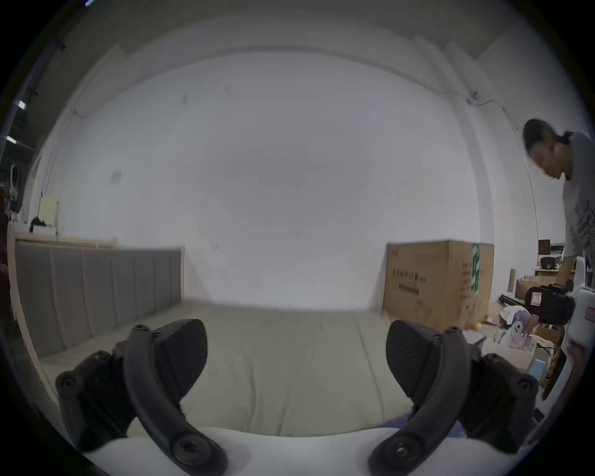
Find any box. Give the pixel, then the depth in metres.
column 437, row 283, 0.67 m

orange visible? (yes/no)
no

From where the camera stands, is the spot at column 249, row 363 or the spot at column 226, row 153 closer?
spot at column 249, row 363

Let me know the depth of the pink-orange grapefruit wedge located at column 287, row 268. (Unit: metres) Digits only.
can't see any pink-orange grapefruit wedge

